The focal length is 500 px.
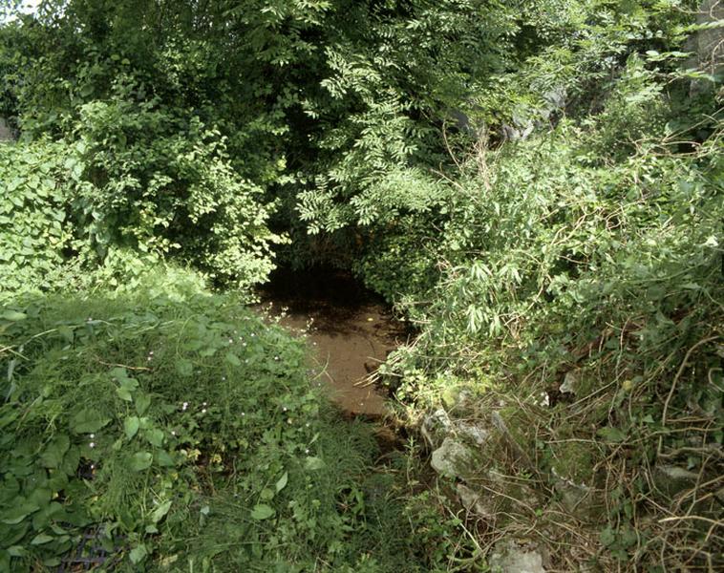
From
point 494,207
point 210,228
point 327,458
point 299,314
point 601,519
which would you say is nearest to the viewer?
point 601,519

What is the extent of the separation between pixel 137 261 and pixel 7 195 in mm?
1079

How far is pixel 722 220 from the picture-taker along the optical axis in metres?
2.24

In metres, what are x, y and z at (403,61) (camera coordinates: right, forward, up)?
(0.43, 5.23, 2.35)

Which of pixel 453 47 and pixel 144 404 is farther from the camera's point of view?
pixel 453 47

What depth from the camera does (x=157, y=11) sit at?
5.61 metres

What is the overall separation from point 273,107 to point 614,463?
4.68 metres

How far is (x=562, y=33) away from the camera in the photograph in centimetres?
621

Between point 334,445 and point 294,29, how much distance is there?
3.98 metres

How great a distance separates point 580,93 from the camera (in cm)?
644

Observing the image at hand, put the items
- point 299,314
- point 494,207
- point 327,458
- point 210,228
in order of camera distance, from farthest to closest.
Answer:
point 299,314 > point 210,228 > point 494,207 > point 327,458

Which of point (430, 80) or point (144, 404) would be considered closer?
point (144, 404)

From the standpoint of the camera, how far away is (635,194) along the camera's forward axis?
3369 millimetres

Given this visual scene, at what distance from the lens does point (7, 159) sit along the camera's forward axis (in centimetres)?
410

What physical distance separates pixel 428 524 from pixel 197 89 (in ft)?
15.2

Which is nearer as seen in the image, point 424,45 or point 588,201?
point 588,201

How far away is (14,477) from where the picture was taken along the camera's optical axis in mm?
2322

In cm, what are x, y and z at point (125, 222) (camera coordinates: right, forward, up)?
(-219, 464, 59)

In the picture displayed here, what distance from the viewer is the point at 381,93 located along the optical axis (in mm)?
5203

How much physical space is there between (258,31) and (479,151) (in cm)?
241

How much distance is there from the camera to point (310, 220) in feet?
20.8

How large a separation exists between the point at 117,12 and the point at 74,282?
292 centimetres

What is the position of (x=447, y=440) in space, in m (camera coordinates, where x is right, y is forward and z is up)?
(0.57, 3.32, -1.02)
